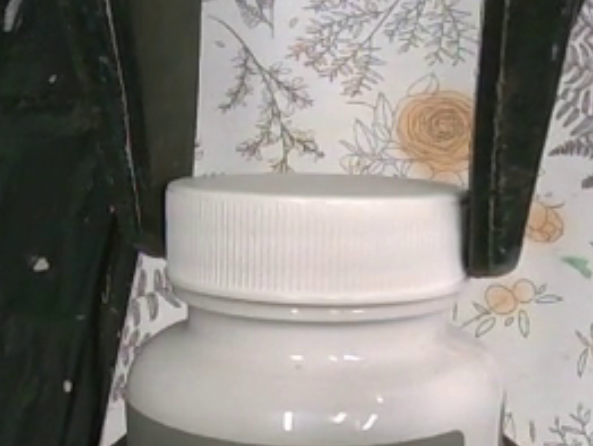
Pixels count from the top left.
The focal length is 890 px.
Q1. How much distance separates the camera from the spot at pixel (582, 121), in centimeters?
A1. Around 37.6 centimeters.

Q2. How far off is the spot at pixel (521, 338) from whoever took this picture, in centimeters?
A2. Around 32.6 centimeters.

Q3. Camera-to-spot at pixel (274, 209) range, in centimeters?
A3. Around 9.8 centimeters.

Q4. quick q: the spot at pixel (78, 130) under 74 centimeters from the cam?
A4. Yep.

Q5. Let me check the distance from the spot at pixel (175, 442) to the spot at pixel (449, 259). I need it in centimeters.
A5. Around 3.8 centimeters.

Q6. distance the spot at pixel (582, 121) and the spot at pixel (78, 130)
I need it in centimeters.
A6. Around 21.0 centimeters.

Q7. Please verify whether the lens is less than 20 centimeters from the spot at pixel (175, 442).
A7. Yep.

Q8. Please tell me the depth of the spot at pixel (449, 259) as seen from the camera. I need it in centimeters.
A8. Around 10.4 centimeters.

